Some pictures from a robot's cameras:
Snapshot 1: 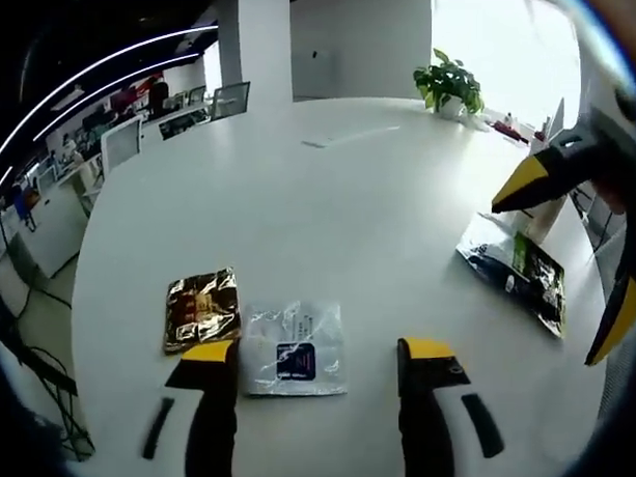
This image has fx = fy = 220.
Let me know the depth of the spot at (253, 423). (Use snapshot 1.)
Around 0.082 m.
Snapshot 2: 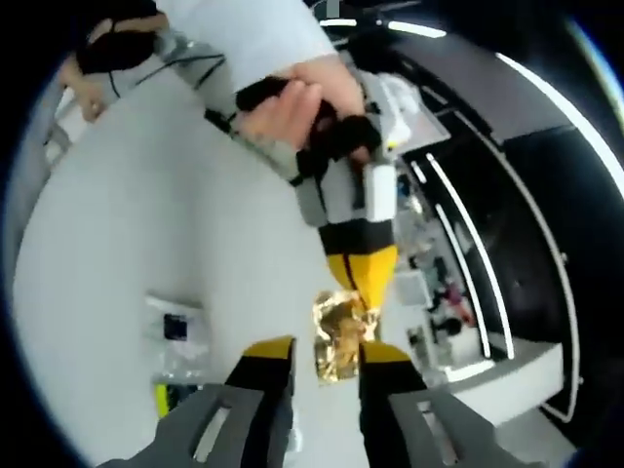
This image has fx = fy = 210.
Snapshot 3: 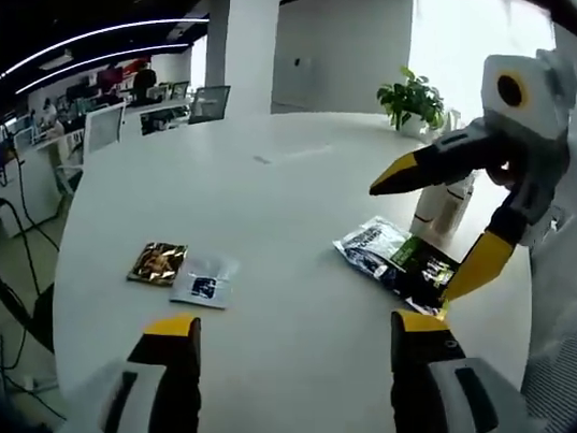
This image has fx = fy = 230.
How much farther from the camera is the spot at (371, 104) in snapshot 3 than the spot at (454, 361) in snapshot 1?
2.358 m.
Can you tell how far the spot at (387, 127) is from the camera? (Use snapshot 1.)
Around 0.504 m.
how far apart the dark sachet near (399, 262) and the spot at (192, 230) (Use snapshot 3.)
Around 0.265 m.
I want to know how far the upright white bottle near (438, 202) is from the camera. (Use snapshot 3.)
Around 0.251 m.
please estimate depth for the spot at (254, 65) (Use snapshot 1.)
Around 1.900 m.
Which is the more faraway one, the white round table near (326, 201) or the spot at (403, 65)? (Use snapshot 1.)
The spot at (403, 65).
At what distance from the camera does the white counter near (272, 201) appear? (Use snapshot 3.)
Around 0.354 m.
